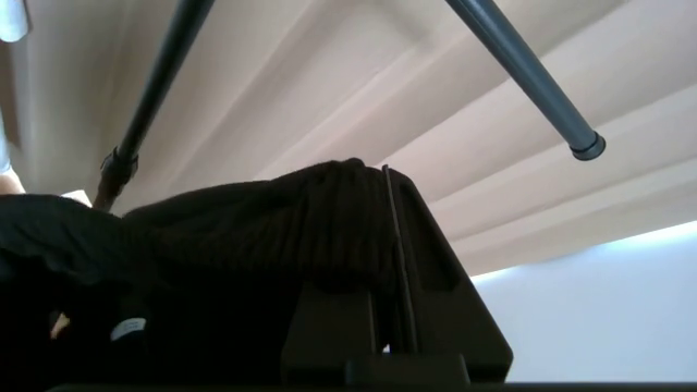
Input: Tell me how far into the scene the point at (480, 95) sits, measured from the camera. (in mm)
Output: 552mm
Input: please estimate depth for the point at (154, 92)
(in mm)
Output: 293mm
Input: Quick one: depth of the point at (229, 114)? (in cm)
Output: 68.4cm
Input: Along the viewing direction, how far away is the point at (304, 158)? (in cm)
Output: 73.8cm
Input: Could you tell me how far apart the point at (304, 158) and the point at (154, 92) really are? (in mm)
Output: 451mm
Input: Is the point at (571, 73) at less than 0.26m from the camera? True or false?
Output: false
